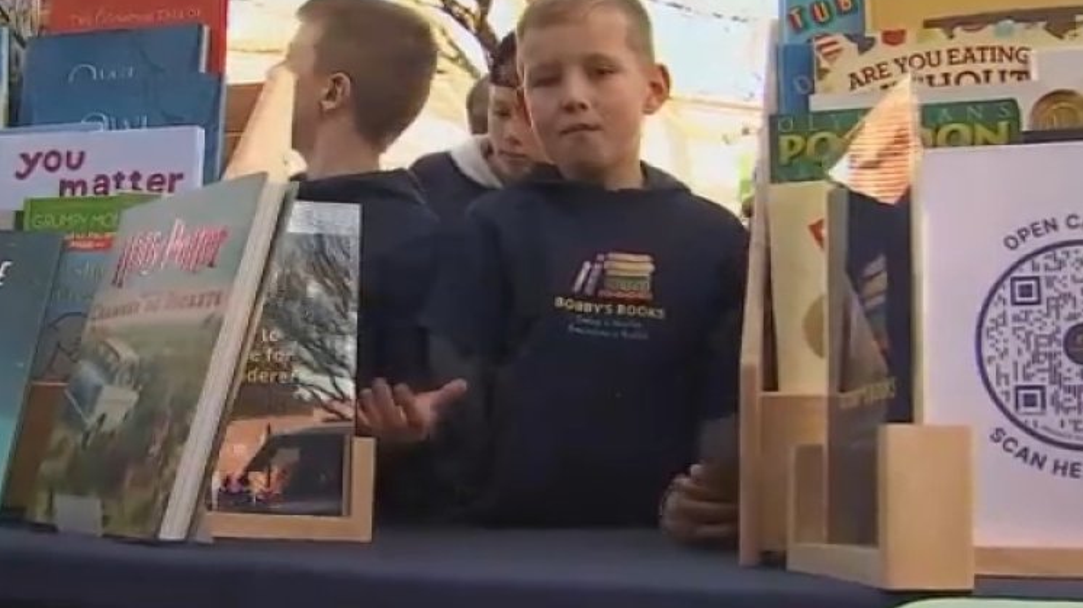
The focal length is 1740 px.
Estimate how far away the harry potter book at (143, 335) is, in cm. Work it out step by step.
Edge pixels: (219, 181), (113, 537)
True size: about 27.8 cm
Apparent size = sqrt((219 - 113)^2 + (537 - 181)^2) = 371 px
Depth = focal length * true size / apparent size = 1740 * 27.8 / 371 = 130.4 cm
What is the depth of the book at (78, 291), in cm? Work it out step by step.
Edge pixels: (126, 194), (33, 380)
True size: about 18.9 cm
Apparent size = sqrt((126 - 33)^2 + (380 - 194)^2) = 208 px
Depth = focal length * true size / apparent size = 1740 * 18.9 / 208 = 158.1 cm
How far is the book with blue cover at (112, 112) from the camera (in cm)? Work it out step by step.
Edge pixels: (26, 75), (223, 135)
True size: about 20.2 cm
Apparent size = sqrt((223 - 26)^2 + (135 - 75)^2) = 206 px
Depth = focal length * true size / apparent size = 1740 * 20.2 / 206 = 170.6 cm
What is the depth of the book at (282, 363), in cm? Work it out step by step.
Edge pixels: (306, 201), (276, 514)
True size: about 26.3 cm
Apparent size = sqrt((306 - 276)^2 + (514 - 201)^2) = 314 px
Depth = focal length * true size / apparent size = 1740 * 26.3 / 314 = 145.7 cm
